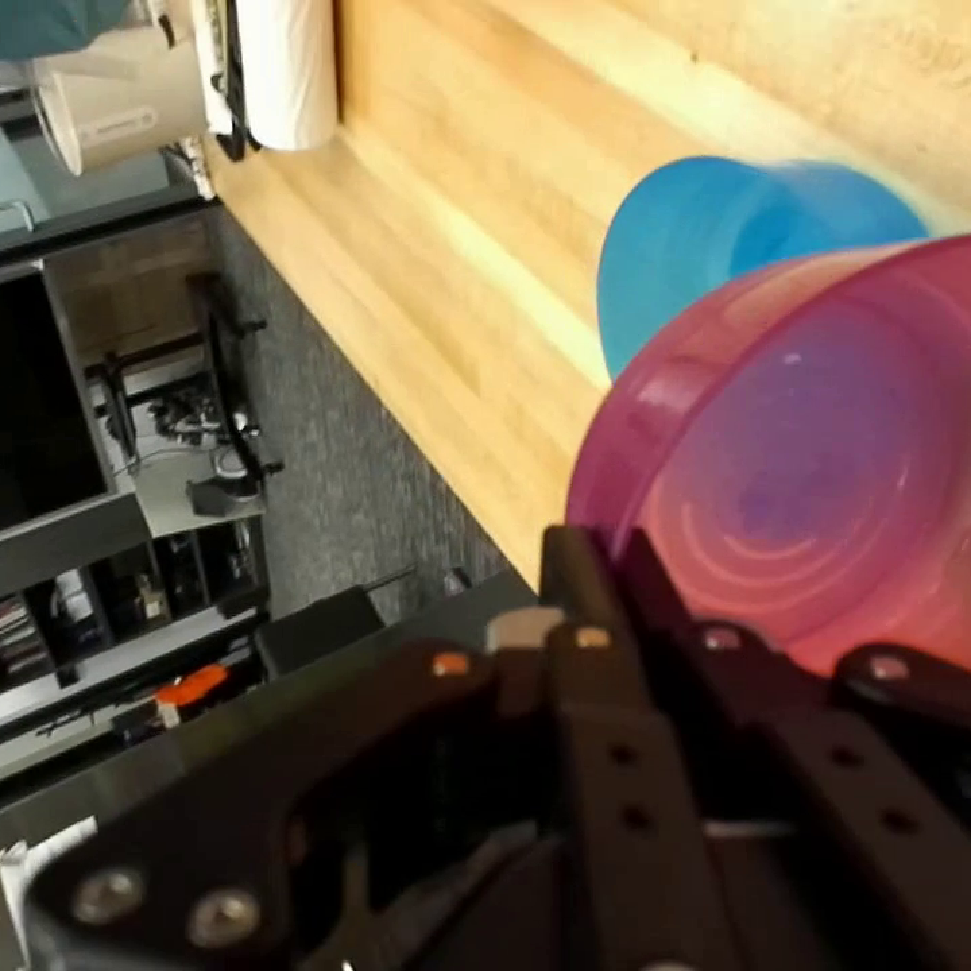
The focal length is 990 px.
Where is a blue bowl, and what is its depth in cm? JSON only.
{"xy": [719, 217], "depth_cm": 31.4}
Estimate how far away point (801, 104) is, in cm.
29.7
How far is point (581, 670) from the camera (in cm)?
11.8
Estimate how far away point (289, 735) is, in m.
0.10
